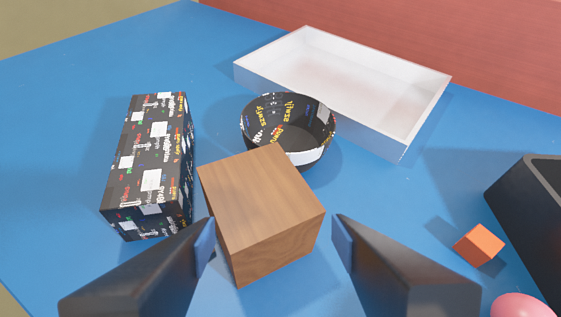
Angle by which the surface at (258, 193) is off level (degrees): 0
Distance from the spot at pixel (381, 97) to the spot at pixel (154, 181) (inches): 15
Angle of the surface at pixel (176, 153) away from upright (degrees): 89
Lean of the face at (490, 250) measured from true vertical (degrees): 90
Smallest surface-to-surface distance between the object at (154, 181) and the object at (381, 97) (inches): 5
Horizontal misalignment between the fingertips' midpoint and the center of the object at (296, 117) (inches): 7
